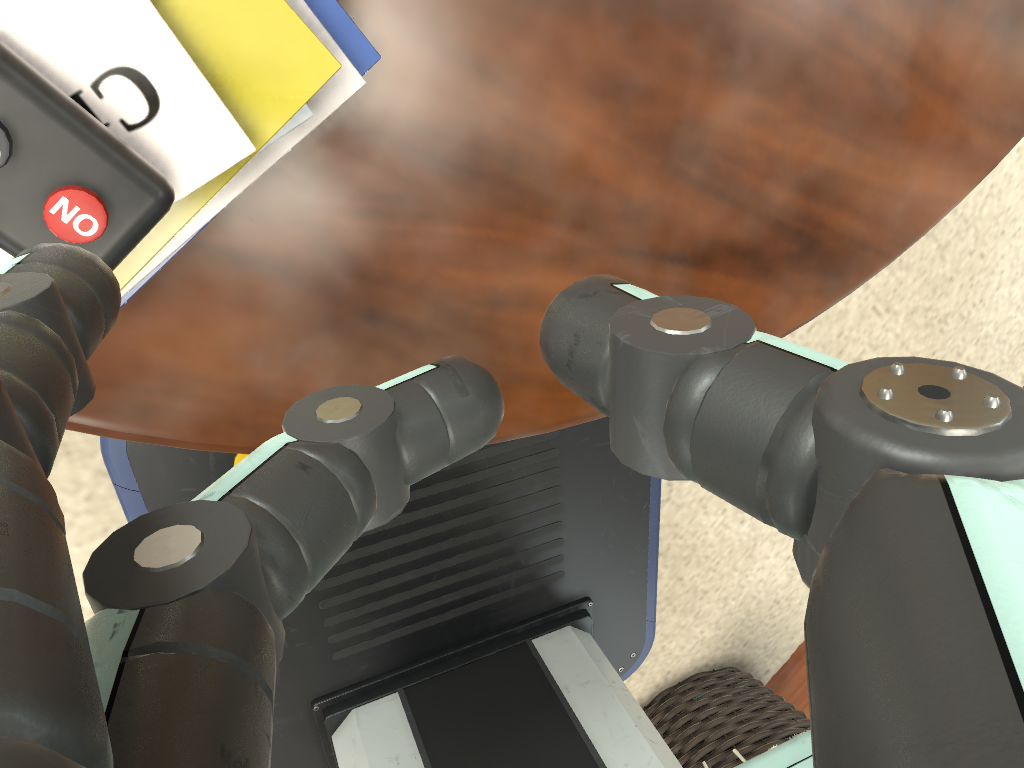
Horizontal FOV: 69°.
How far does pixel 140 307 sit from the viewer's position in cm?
27.5

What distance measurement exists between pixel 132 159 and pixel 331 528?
150mm

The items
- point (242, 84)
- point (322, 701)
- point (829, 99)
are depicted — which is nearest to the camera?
point (242, 84)

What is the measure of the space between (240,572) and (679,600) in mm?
1295

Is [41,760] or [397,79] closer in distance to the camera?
[41,760]

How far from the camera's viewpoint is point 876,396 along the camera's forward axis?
0.09m

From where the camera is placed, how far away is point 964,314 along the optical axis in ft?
4.21

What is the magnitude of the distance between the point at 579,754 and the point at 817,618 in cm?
65.4

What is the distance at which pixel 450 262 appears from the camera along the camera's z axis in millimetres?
317

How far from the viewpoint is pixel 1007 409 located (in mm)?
88

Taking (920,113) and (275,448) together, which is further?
(920,113)

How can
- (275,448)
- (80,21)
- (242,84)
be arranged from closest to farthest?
1. (275,448)
2. (80,21)
3. (242,84)

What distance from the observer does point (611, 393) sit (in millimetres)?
129

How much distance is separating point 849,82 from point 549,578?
55.3 cm

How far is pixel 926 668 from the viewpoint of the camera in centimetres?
6.1

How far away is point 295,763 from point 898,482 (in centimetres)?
79.7

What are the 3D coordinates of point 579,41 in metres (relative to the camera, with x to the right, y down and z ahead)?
(0.027, -0.138, 0.299)

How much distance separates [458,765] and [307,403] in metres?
0.61

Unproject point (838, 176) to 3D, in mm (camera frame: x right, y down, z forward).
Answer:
(168, -107, 383)

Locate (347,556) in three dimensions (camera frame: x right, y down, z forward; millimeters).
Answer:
(-146, 153, 657)

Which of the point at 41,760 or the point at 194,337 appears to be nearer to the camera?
the point at 41,760

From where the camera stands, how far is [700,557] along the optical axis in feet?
4.19

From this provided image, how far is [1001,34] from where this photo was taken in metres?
0.39
